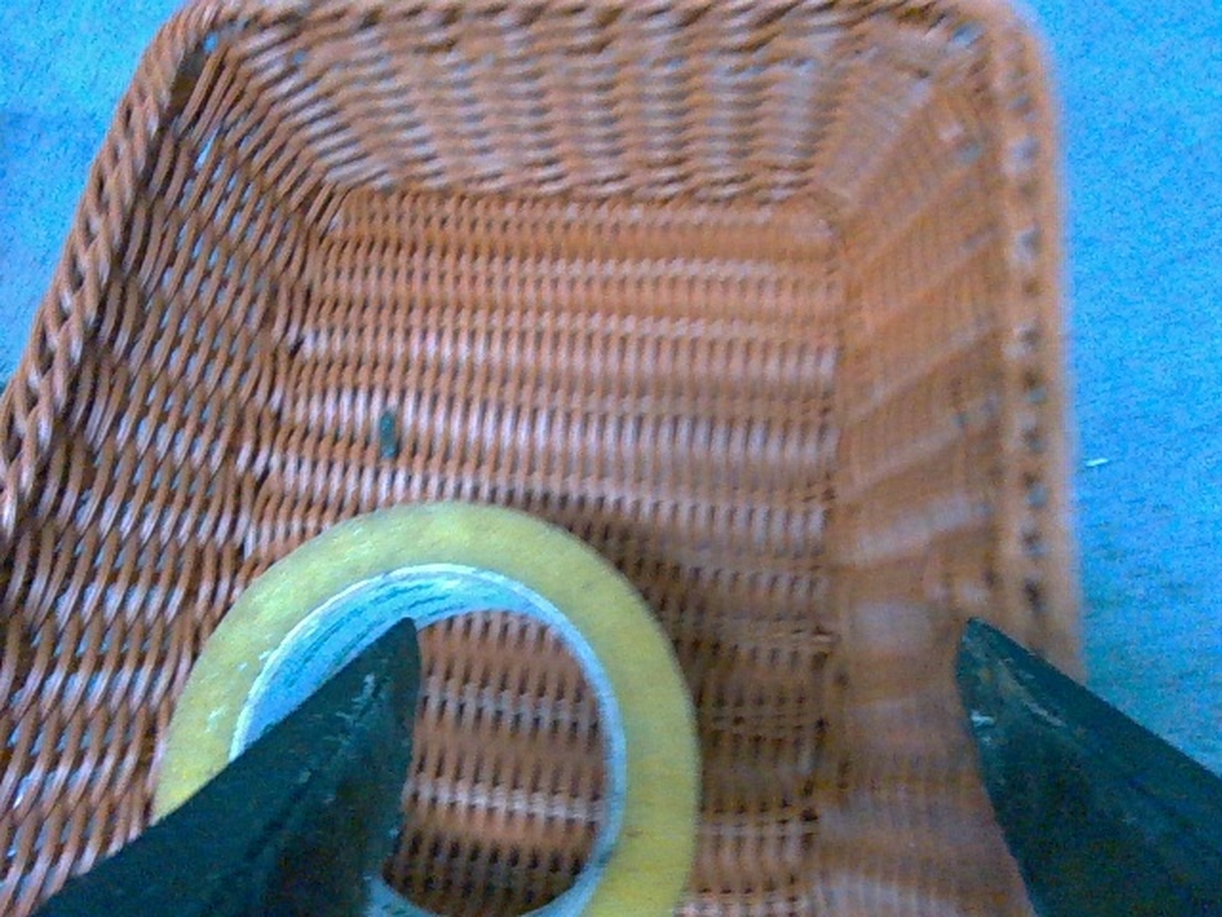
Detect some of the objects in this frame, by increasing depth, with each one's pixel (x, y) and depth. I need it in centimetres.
1. yellow tape roll: [644, 868]; 13.7 cm
2. brown wicker basket: [755, 304]; 22.8 cm

